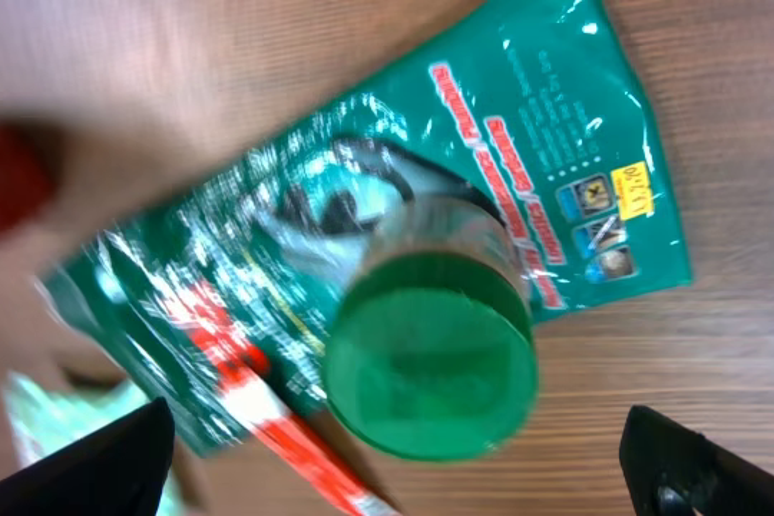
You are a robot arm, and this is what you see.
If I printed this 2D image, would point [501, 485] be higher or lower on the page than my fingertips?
lower

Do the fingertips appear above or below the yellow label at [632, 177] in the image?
below

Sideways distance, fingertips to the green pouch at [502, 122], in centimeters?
right 3.9 cm

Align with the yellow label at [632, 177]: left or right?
right

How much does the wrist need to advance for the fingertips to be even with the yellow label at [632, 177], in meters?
~0.103 m

